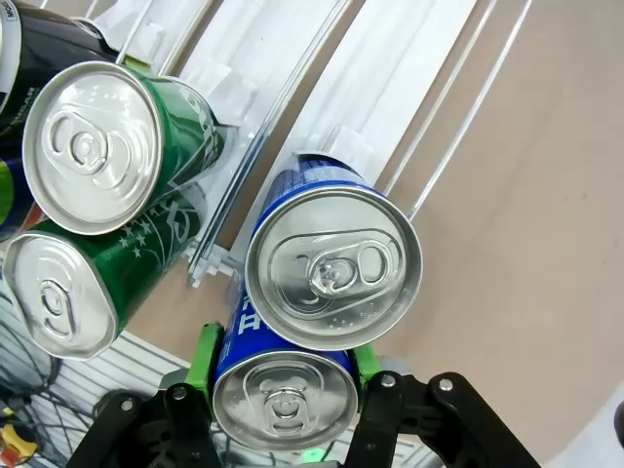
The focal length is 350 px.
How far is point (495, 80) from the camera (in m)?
0.215
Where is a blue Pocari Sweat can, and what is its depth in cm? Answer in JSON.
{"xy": [334, 263], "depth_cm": 9.8}
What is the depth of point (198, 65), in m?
0.194
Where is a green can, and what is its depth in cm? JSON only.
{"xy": [118, 136], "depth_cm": 8.2}
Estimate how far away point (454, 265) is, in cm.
25.9
